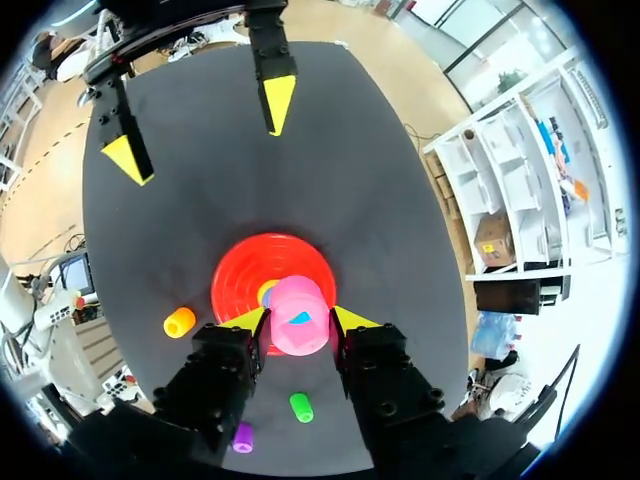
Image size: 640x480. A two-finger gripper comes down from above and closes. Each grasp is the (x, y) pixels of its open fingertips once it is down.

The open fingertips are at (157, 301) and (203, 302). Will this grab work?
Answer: No

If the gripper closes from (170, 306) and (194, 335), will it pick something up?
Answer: Yes

